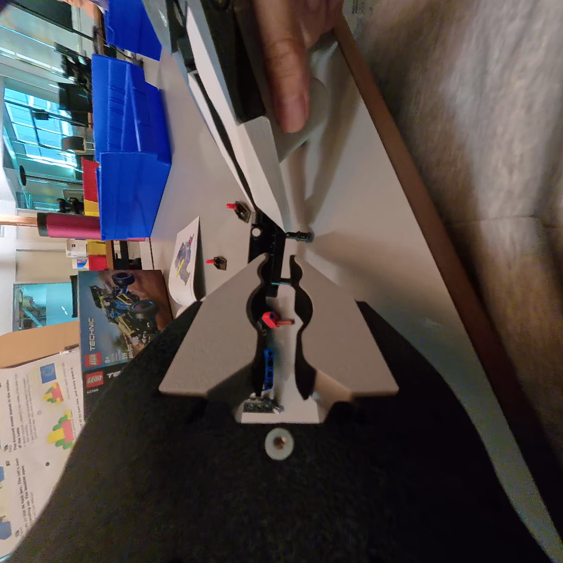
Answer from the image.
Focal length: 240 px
(1) Tell me how far into the scene the spot at pixel (358, 115) sits, measured from the camera.
Solution: approximately 13.0 centimeters
(2) How far back from the lens is the spot at pixel (114, 345)?
Solution: approximately 39.2 centimeters
(3) Estimate the camera's range to the spot at pixel (163, 286).
Solution: approximately 49.8 centimeters
(4) Depth check: which is nearer the camera, the spot at pixel (187, 164) or the spot at pixel (71, 92)?
Solution: the spot at pixel (187, 164)
(5) Which is farther out, the spot at pixel (64, 12) or the spot at pixel (44, 410)?
Solution: the spot at pixel (64, 12)
(6) How far would I have to move to get from the spot at pixel (114, 345) to the spot at pixel (187, 164) in a straight line?
Solution: approximately 31.6 centimeters
